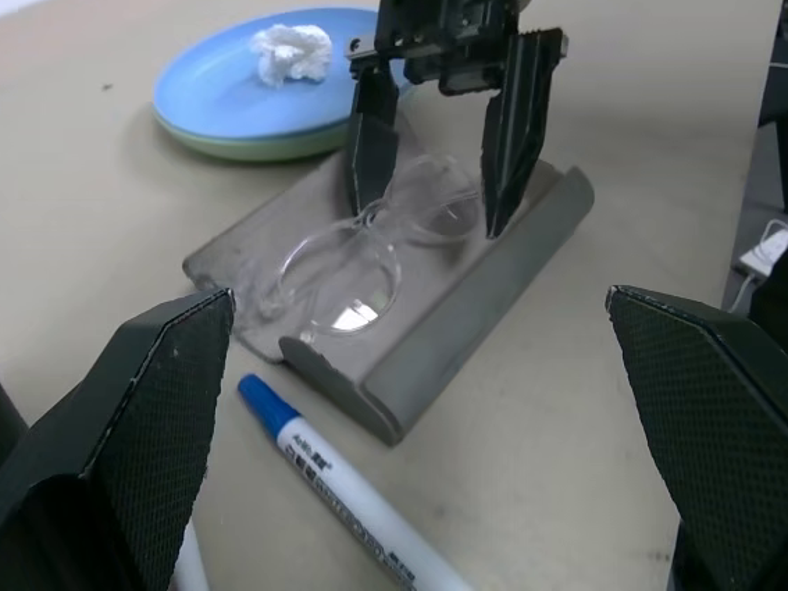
Question: The crumpled white tissue at 288,49 — how wide is it in reality (millimetres)? Answer in a sentence.
Answer: The width across the crumpled white tissue at 288,49 works out to 36 mm.

Question: What is the Euclidean distance between the crumpled white tissue at 288,49 and the green plate at 250,149 (millimetres)? Answer in a sentence.
Answer: Between the crumpled white tissue at 288,49 and the green plate at 250,149, the distance is 103 mm.

Question: Please estimate the real-world length of the crumpled white tissue at 288,49, taking its longest visible dimension. [millimetres] Answer in a sentence.
Answer: Taking its longest dimension, the crumpled white tissue at 288,49 measures about 52 mm.

Question: distance from camera to the green plate at 250,149 (millimetres)? Answer in a sentence.
Answer: The z-distance from the camera to the green plate at 250,149 is 328 mm.

